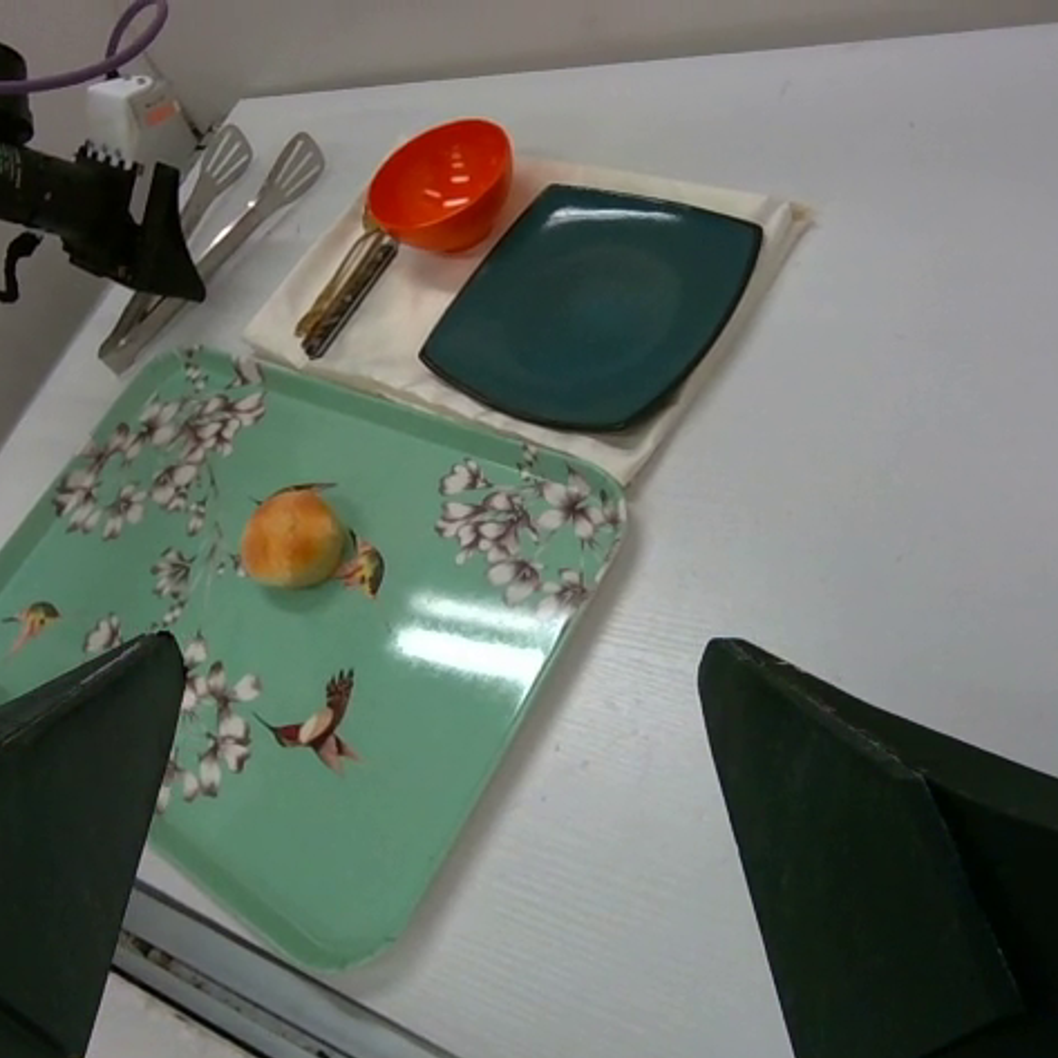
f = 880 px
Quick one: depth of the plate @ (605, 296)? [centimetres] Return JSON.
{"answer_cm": 56.5}

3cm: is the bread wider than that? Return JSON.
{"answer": true}

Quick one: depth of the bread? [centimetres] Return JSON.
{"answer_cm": 53.2}

